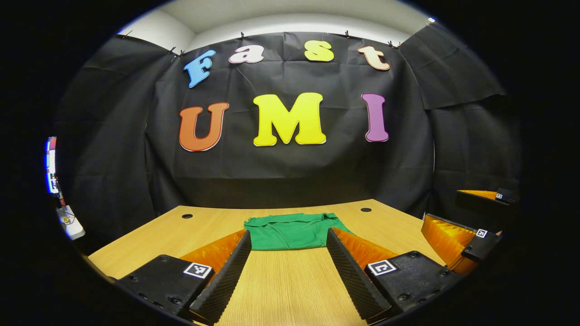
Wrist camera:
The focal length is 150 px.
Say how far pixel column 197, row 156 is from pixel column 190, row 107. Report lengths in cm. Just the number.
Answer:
32.4
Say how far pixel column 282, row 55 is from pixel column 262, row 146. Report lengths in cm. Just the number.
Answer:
62.6
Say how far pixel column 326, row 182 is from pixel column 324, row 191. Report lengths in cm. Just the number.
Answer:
5.1
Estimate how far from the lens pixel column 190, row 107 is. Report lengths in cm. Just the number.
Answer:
61.3
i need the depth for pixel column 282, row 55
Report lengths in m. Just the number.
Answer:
0.601
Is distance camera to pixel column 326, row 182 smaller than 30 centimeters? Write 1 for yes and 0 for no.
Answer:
0
